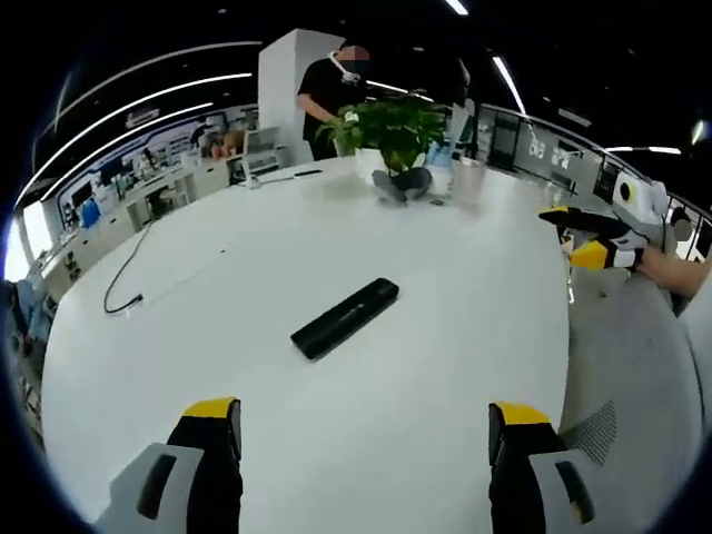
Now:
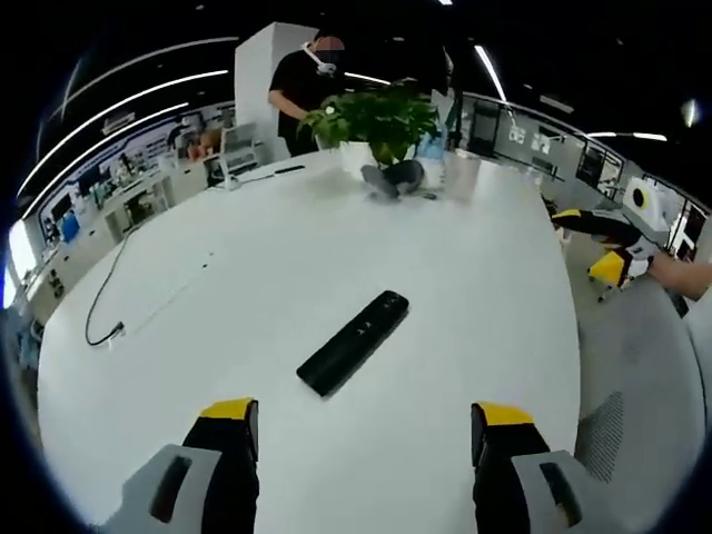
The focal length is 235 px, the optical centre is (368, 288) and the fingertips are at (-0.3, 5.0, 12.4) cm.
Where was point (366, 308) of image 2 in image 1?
[360, 291]
